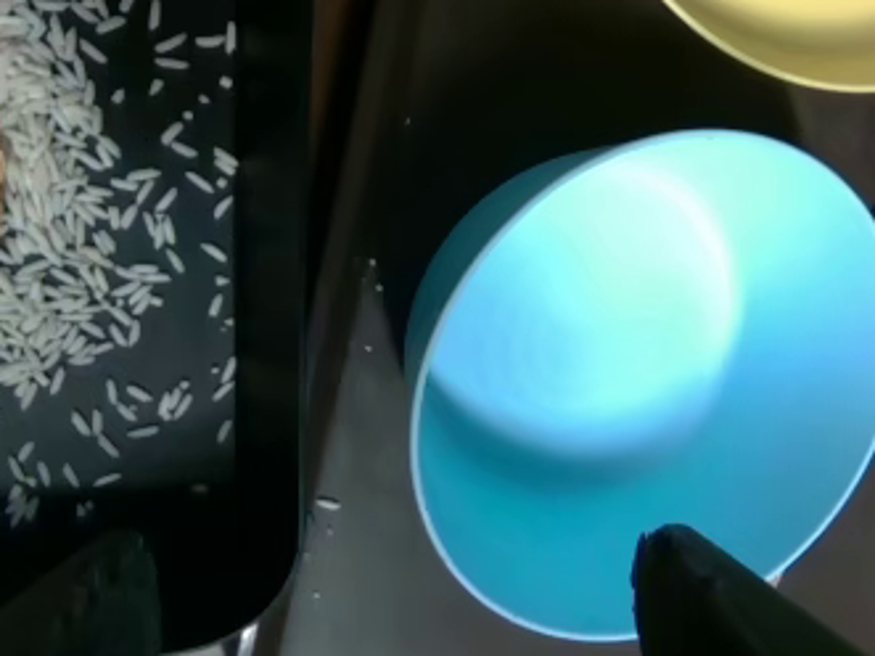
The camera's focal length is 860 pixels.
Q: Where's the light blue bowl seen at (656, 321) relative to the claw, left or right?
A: right
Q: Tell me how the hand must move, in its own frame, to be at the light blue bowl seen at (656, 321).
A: 7.3 centimeters right / 4.3 centimeters down / 13.3 centimeters forward
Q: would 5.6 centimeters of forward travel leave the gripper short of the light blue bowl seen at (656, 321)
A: yes
